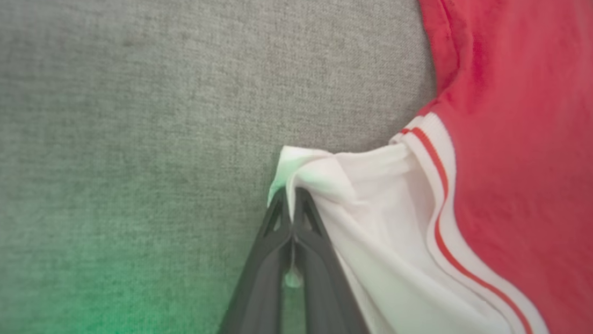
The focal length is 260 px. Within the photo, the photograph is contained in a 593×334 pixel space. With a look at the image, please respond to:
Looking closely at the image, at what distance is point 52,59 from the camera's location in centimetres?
7.3

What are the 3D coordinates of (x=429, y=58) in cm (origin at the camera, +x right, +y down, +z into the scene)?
(6.2, -5.0, 11.9)

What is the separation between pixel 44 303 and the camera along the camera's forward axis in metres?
0.072

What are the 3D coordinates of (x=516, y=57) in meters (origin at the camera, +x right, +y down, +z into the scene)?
(0.132, -0.066, 0.150)

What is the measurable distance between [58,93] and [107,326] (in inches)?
2.72

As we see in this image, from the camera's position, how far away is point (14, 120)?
70 millimetres

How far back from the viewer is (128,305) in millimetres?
78

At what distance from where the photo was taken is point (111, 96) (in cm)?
7.8

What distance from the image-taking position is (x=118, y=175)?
0.078 meters

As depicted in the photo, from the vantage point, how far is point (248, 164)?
3.54 inches

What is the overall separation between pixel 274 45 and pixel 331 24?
27 mm

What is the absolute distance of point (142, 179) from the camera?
0.080m

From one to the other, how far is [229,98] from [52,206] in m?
0.060

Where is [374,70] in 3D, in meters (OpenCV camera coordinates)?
(0.032, -0.040, 0.107)

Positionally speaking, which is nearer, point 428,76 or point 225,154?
point 225,154

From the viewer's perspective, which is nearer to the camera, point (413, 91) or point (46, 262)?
point (46, 262)

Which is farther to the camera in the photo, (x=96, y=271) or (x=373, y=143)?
(x=373, y=143)

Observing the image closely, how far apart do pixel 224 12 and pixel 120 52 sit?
0.037m

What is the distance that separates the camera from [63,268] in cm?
7.4
